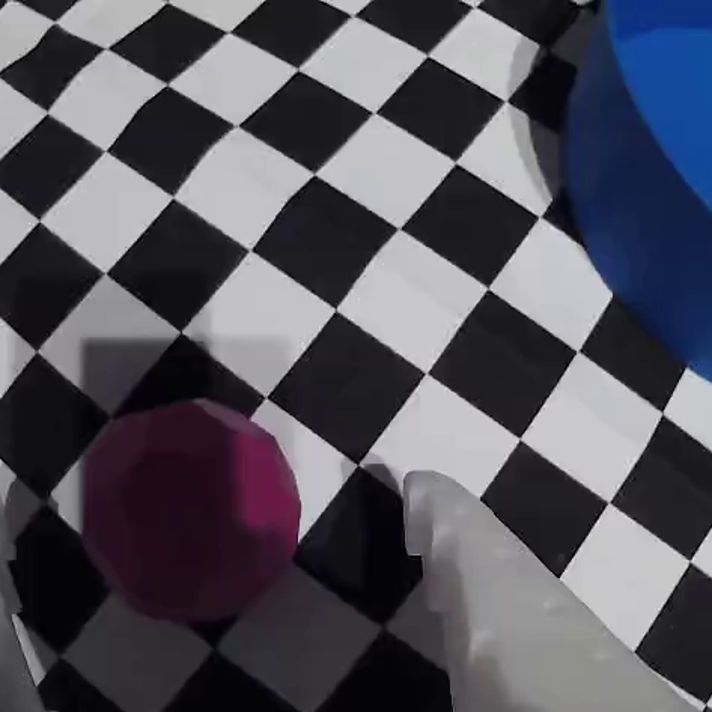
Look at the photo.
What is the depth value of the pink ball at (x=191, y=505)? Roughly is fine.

roughly 11 cm

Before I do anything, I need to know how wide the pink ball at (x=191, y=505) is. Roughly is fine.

roughly 3 cm

